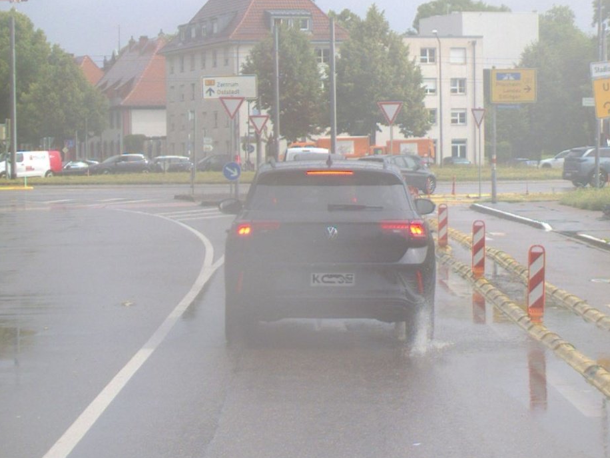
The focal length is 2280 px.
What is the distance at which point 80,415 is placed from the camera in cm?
1508

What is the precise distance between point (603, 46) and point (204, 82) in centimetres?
2549

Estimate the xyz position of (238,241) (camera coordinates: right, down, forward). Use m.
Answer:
(-0.53, 0.09, 18.25)

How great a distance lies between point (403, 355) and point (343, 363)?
1.58ft

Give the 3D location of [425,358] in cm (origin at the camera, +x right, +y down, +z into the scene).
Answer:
(99, 106, 1878)

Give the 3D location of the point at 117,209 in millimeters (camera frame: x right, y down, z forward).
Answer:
(-1500, -159, 18257)

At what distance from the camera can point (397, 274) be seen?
720 inches

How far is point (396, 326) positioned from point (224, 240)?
154 cm

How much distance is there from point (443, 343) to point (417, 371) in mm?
301

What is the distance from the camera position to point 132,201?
1824 centimetres

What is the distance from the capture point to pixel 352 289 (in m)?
18.2

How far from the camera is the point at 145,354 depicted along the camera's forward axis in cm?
1836

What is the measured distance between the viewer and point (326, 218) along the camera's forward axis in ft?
60.1

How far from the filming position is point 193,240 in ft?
59.9

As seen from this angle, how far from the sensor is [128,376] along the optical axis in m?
18.0

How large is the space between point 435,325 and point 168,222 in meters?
2.28

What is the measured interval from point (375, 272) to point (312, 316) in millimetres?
611

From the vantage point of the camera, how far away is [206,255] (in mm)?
18218
